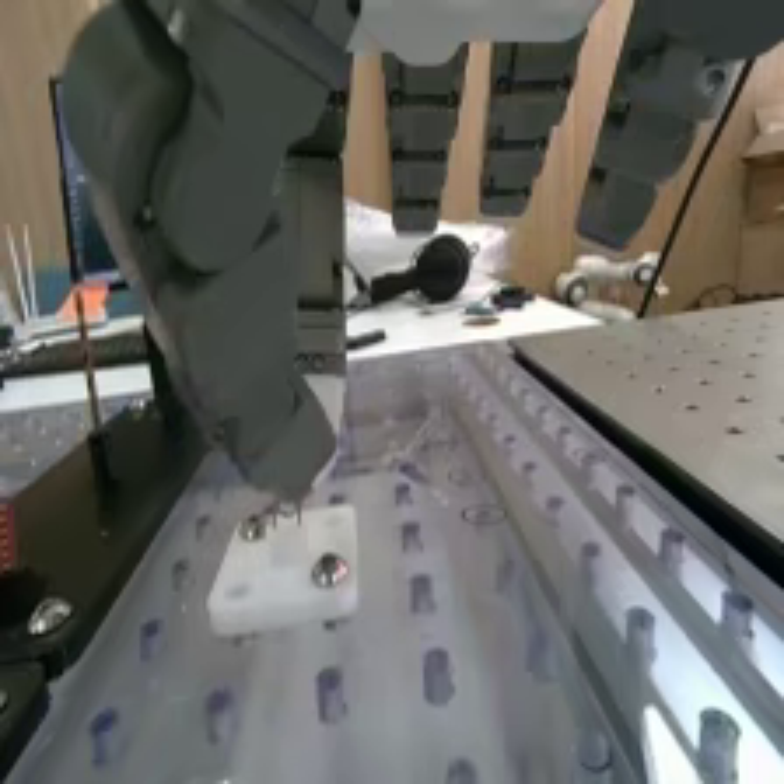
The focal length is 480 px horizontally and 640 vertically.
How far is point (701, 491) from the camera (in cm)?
16.9
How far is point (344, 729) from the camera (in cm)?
10.0
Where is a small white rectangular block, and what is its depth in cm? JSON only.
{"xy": [281, 596], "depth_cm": 12.7}
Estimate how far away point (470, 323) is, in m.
0.77
